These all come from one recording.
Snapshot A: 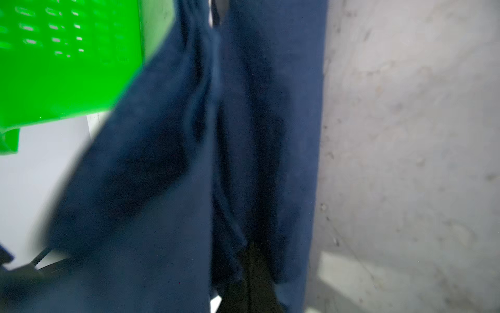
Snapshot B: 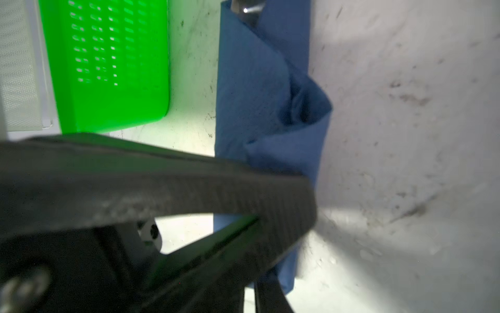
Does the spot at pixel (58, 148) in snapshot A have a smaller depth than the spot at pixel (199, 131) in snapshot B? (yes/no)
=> no
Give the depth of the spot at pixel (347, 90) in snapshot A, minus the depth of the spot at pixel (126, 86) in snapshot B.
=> -11.3 centimeters
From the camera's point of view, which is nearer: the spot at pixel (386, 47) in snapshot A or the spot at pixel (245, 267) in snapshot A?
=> the spot at pixel (386, 47) in snapshot A
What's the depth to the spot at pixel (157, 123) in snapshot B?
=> 25.8 centimeters
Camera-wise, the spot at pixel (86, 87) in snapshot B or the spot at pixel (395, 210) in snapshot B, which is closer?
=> the spot at pixel (395, 210) in snapshot B
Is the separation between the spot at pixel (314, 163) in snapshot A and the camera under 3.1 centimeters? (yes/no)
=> no
